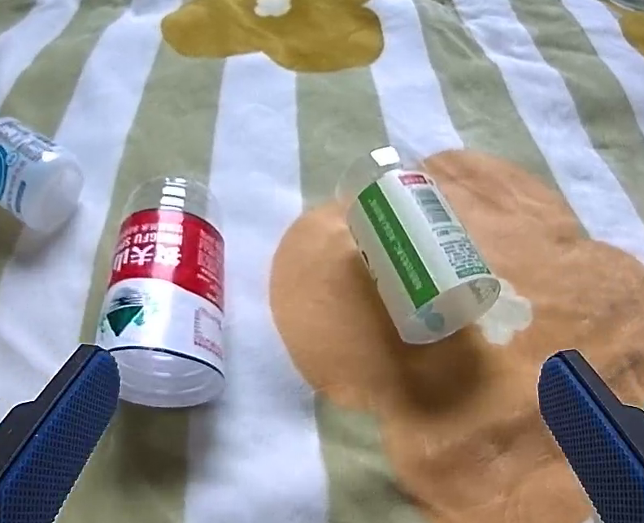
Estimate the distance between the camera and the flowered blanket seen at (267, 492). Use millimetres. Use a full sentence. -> The distance from the camera to the flowered blanket seen at (267, 492) is 226 millimeters.
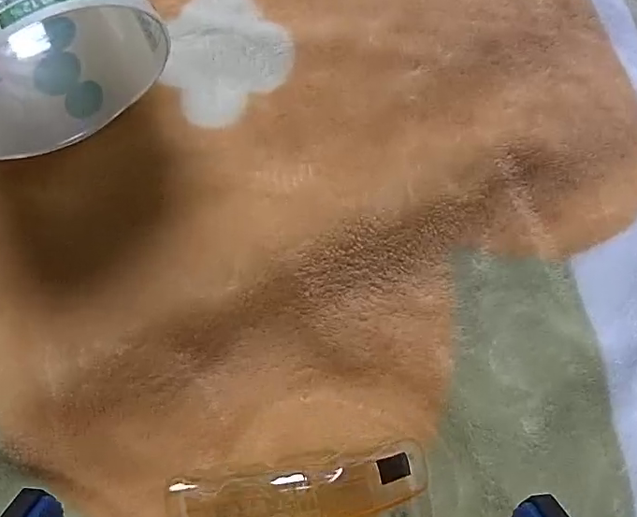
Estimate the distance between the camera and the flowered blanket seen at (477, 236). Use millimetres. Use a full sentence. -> The distance from the camera to the flowered blanket seen at (477, 236) is 166 millimeters.
